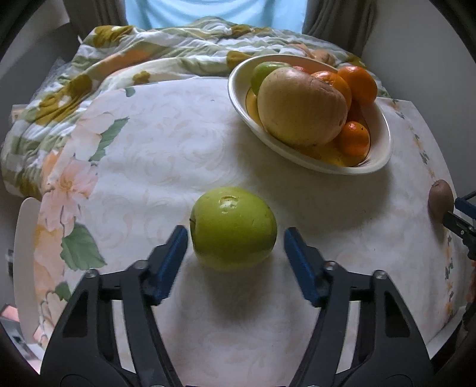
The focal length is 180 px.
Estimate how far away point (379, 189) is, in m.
0.16
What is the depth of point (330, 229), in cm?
13.7
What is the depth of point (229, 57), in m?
0.51
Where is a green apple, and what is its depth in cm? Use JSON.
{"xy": [233, 229], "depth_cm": 8.8}
